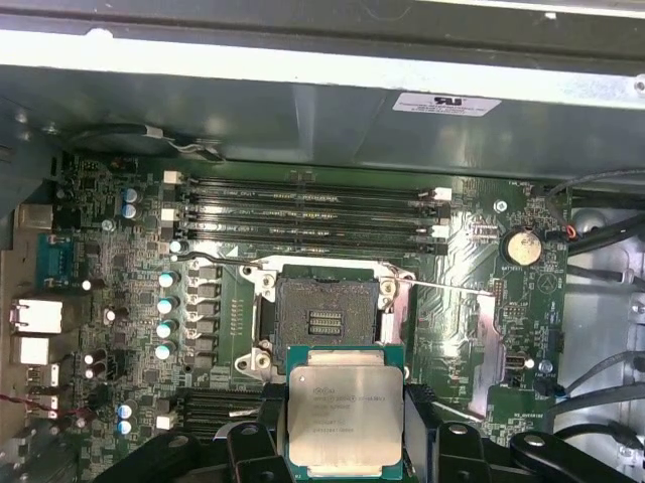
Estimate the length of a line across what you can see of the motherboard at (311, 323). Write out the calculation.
Actual size ≈ 28.5 cm
Edges: (86, 318), (560, 330)
Size in the image = sqrt((560 - 86)^2 + (330 - 318)^2) = 474 px
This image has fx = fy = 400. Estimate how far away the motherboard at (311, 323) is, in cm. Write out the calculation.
Depth = focal length * actual size / size in the image = 400 * 28.5 / 474 = 24.1 cm
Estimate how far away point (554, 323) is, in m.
0.242
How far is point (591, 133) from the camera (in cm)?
13.9
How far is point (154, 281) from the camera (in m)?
0.235
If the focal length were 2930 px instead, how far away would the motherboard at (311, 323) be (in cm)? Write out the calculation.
Depth = focal length * actual size / size in the image = 2930 * 28.5 / 474 = 176.2 cm
